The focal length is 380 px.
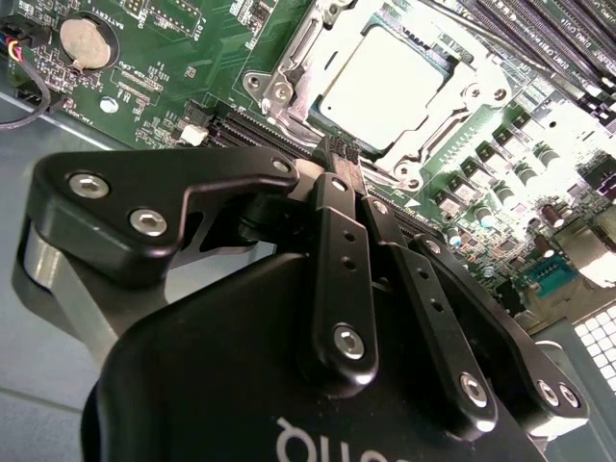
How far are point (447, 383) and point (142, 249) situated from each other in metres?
0.062

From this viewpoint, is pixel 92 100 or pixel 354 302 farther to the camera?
pixel 92 100

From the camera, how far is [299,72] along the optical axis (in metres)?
0.162

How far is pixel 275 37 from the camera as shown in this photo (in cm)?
15.9

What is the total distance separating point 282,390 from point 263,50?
5.67 inches

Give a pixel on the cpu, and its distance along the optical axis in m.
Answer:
[385, 87], 0.163 m

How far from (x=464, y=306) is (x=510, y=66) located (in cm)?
11.4

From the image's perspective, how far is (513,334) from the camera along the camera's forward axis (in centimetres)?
10.3

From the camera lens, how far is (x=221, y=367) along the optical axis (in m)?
0.061

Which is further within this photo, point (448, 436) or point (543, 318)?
point (543, 318)

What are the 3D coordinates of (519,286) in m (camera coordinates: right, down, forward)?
(0.136, 0.036, 0.242)

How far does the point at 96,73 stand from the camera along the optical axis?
0.560 feet

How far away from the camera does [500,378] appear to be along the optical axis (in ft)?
0.315

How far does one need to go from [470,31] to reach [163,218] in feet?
0.477

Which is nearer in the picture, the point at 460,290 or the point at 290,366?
the point at 290,366

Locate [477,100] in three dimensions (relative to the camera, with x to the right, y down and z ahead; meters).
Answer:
(0.075, -0.056, 0.166)

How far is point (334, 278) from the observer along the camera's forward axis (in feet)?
0.268

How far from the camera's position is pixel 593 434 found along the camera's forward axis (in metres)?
0.173
